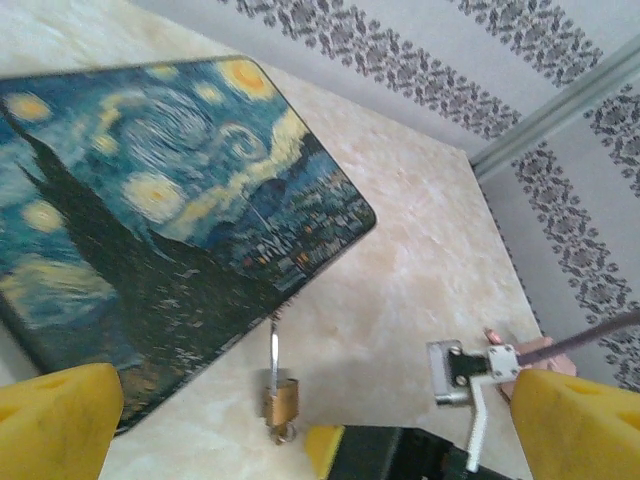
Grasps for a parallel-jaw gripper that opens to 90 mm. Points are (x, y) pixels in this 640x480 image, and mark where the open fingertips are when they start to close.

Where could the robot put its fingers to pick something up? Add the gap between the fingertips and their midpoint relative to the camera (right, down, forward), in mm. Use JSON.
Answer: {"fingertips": [[246, 409], [306, 403]], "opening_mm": 49, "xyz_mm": [-26, 117, 282]}

